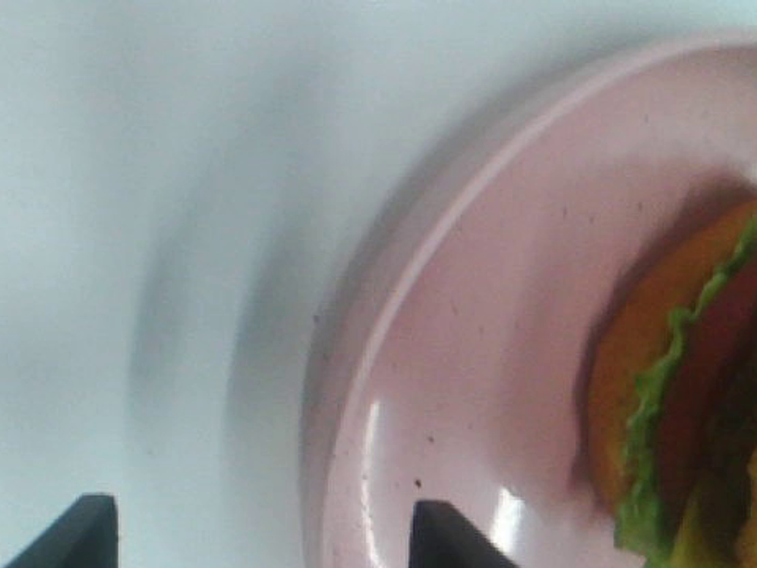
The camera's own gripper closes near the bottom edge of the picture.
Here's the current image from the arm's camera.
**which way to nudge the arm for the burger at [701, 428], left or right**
Right.

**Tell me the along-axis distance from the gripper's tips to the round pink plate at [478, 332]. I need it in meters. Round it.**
0.08 m.

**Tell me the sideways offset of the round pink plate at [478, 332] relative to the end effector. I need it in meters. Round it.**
Right: 0.05 m.

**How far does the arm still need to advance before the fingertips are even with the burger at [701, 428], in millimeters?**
53 mm.

